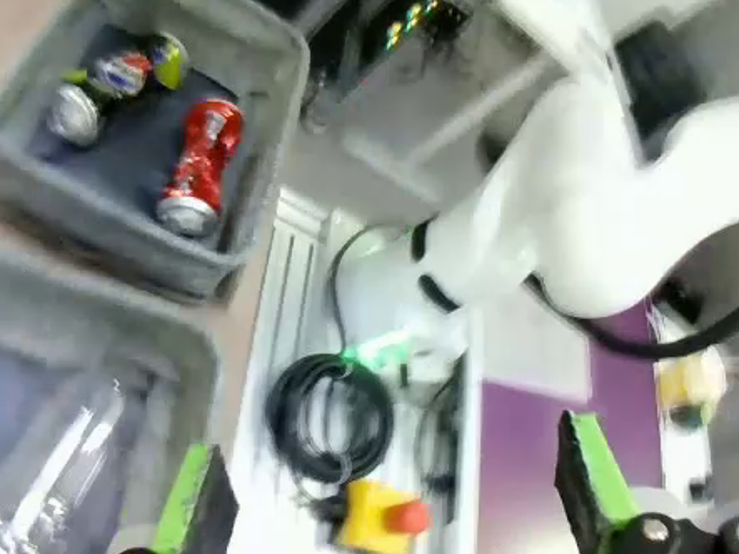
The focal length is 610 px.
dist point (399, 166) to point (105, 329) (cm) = 176.5
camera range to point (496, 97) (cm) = 179.4
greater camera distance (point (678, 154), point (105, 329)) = point (678, 154)
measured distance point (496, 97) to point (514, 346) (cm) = 116.6
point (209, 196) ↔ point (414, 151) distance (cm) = 166.3
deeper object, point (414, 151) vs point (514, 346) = point (414, 151)
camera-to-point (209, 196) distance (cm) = 47.8
